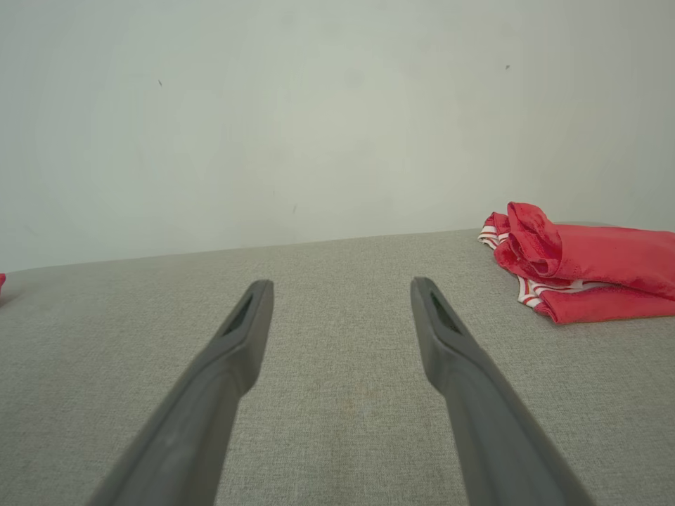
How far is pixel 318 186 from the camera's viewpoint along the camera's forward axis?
2.129ft

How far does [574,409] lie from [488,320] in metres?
0.092

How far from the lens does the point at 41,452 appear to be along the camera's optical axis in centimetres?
22.7

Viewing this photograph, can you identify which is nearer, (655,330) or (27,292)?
(655,330)

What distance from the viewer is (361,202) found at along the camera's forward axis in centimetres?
65.0

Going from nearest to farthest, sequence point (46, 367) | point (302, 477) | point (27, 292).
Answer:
1. point (302, 477)
2. point (46, 367)
3. point (27, 292)

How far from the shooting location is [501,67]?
0.546 meters

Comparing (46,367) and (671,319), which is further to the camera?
(46,367)

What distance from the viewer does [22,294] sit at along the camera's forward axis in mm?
459

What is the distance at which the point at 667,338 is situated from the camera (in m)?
0.236

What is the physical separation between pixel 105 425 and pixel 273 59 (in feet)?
1.820

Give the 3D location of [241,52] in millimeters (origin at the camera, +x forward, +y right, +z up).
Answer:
(580, -153, 322)

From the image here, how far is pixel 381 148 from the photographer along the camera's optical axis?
2.006 ft

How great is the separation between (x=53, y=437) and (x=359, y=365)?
223mm

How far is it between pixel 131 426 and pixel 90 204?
2.070 feet

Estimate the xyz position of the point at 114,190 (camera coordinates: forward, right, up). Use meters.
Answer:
(0.695, -0.433, 0.122)

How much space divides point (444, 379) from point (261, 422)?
18.2cm

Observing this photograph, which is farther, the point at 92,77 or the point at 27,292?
the point at 92,77

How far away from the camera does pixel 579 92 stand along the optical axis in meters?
0.544

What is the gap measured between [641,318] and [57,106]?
2.961ft

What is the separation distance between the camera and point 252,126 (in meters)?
0.621

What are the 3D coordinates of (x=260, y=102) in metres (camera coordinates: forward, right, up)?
(0.606, -0.129, 0.253)

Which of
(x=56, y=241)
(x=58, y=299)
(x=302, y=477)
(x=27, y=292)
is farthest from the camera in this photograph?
(x=56, y=241)
